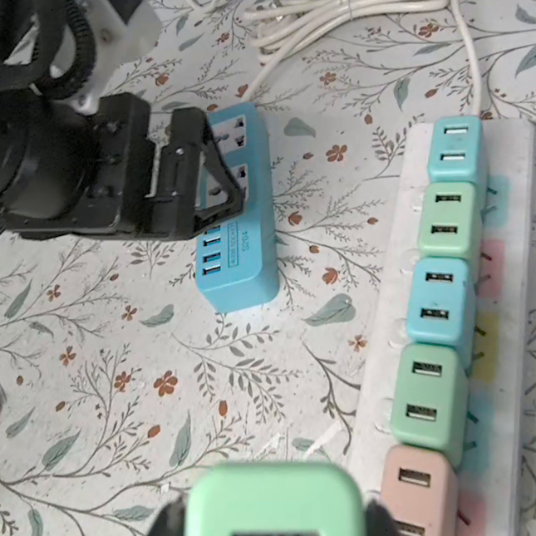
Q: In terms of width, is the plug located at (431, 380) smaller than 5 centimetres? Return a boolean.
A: True
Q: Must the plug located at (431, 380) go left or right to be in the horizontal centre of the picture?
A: Left.
